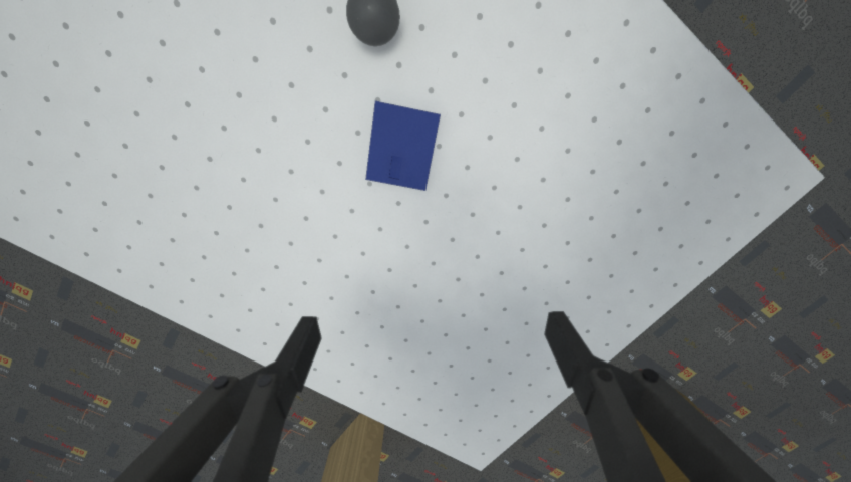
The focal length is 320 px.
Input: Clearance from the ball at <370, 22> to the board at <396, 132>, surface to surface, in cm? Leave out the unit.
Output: 4.2
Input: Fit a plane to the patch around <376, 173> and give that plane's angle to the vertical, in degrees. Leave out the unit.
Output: 90
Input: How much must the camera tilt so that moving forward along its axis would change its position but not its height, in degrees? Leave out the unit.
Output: 68
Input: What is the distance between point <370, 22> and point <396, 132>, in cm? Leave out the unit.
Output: 8.7
